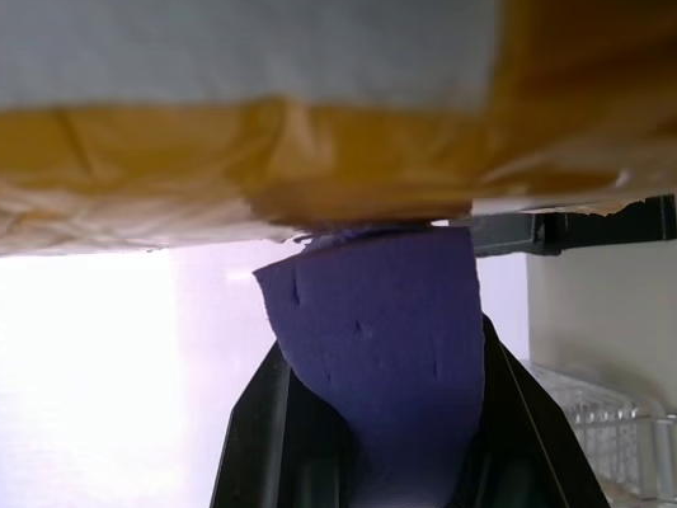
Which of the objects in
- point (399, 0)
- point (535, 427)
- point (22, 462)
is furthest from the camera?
point (22, 462)

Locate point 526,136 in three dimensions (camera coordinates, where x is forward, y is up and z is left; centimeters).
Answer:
(5.1, 1.2, -1.9)

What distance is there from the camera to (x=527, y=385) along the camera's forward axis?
0.070 metres

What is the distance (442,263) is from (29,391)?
0.586 m

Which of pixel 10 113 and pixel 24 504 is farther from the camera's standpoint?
pixel 24 504

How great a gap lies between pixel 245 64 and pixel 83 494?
24.11 inches

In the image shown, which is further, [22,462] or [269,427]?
[22,462]

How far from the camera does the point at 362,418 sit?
64mm

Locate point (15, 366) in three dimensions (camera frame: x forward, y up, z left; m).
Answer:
(0.515, -0.118, 0.339)

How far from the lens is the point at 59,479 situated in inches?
20.52

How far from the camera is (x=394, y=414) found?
6.4 cm

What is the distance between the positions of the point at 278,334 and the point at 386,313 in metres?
0.014

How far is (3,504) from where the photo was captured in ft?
1.695

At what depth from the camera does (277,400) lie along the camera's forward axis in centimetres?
6.4

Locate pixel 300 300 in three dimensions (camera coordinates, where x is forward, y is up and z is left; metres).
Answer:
(0.061, -0.006, 0.005)

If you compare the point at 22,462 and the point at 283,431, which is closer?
the point at 283,431

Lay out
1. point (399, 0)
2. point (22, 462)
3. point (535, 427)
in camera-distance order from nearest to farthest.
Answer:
point (399, 0), point (535, 427), point (22, 462)

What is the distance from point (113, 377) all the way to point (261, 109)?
54.9 centimetres

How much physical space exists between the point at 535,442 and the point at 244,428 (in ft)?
0.119

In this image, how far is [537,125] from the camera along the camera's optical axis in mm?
50

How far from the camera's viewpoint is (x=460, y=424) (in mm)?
64

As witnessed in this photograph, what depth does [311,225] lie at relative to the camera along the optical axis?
0.061 metres
